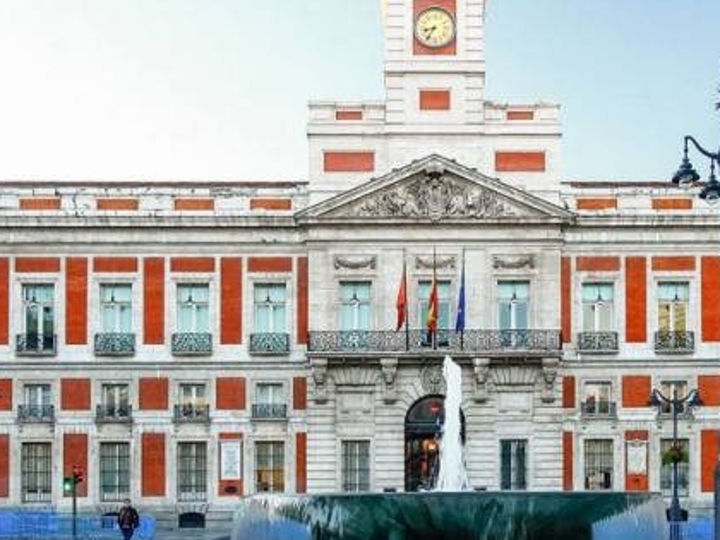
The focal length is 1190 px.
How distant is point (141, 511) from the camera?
1592 inches

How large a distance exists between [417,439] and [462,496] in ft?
102

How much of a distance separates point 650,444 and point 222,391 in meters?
14.8

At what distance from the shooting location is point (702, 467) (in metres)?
39.8

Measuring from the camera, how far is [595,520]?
10.5 metres

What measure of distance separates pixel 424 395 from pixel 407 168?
7689 millimetres

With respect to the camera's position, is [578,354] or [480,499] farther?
[578,354]

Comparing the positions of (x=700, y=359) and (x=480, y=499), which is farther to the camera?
(x=700, y=359)

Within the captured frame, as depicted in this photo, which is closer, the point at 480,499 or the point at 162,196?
the point at 480,499

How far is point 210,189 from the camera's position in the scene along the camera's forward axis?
4255 centimetres

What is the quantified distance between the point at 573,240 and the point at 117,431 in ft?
55.7

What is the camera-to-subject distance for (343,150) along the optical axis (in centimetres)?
4176

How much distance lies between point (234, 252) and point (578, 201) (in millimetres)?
12141

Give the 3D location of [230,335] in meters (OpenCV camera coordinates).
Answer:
(-4.46, 2.25, 41.54)

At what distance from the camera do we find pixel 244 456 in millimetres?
40957

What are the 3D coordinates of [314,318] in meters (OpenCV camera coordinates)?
(-1.53, 1.63, 40.64)

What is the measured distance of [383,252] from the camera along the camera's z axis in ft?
133

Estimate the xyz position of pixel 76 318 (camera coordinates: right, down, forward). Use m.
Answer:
(-9.79, 1.66, 41.90)

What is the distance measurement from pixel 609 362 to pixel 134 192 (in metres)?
17.6

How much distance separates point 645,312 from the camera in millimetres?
40617

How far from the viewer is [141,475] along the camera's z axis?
135ft
